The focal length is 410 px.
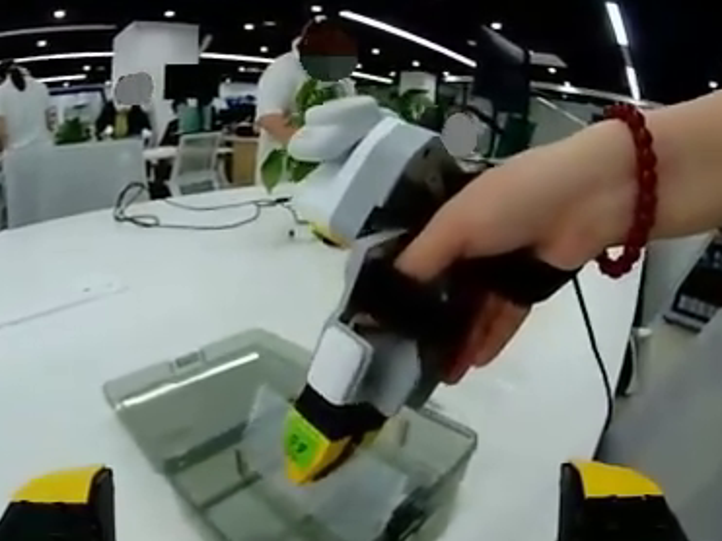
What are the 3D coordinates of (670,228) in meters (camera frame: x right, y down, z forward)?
(0.133, -0.020, 0.139)

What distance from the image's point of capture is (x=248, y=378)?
0.31 metres

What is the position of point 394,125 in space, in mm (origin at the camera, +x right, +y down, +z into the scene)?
(16, -67, 180)

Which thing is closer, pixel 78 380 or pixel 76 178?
pixel 78 380

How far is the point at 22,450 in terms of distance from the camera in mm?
213

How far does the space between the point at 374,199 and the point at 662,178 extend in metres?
0.12

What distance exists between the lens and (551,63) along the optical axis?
16.747 feet

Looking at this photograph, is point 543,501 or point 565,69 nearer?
point 543,501

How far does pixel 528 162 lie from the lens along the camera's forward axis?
0.15 m

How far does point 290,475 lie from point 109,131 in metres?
4.17

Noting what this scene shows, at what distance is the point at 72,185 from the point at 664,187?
1297 millimetres

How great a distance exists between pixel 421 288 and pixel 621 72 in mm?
6565

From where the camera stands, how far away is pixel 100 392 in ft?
0.99

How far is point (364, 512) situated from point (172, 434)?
137 millimetres

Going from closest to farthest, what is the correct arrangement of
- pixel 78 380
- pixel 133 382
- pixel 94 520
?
pixel 94 520 < pixel 133 382 < pixel 78 380

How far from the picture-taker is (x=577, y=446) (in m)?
0.29

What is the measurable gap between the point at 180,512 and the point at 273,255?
506mm

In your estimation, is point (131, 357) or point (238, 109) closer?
point (131, 357)

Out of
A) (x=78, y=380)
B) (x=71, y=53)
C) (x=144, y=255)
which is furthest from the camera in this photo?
(x=71, y=53)

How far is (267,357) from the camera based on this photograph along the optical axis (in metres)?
0.35

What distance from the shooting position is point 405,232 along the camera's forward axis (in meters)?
0.17

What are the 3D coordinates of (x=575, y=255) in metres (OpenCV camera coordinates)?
(0.089, -0.007, 0.154)

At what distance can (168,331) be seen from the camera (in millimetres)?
416
